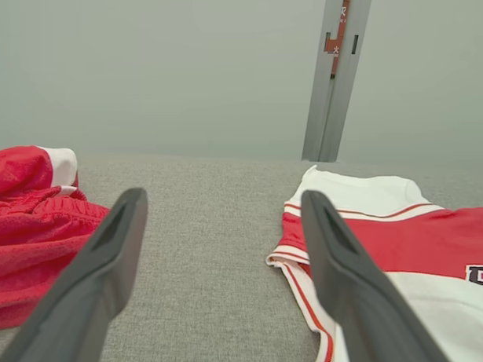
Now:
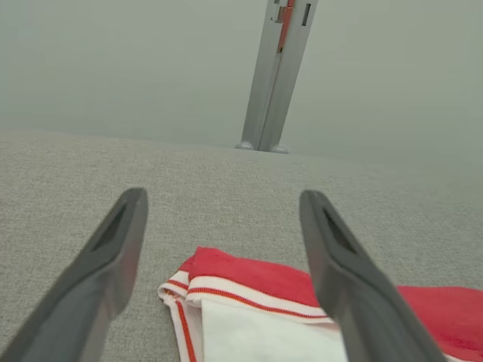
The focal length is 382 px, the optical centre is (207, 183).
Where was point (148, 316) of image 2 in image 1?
[266, 270]
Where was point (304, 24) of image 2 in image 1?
[353, 53]
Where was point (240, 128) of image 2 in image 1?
[302, 145]
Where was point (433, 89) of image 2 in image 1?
[480, 100]
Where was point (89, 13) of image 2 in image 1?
[169, 58]
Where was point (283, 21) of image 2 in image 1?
[335, 50]
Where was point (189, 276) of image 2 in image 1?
[292, 243]
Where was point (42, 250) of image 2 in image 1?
[181, 231]
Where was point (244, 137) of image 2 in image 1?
[305, 153]
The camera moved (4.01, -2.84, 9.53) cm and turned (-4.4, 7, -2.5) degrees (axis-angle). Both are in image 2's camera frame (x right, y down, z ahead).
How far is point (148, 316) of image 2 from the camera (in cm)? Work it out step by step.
Match in image 1: (266, 270)
Lens distortion: small
Corrected for the turn = (266, 270) rotated by (4.4, -7, 2.5) degrees = (215, 240)
Shift in y = 240 − 316 = -76 px
Pixels from centre = 240 − 183 = 57 px
Depth = (focal length × move down − pixels from centre × move ahead) / shift = (382 × (-2.84) − 57 × 9.53) / (-76) = (-1084.88 − 543.21) / (-76) = -1628.09 / (-76) = 21.4 cm
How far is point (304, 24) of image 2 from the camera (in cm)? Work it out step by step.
Match in image 1: (353, 53)
Lens distortion: small
Corrected for the turn = (353, 53) rotated by (4.4, -7, 2.5) degrees = (311, 31)
Shift in x = 311 − 304 = 7 px, too small to triangulate
Depth ≈ 63.2 cm
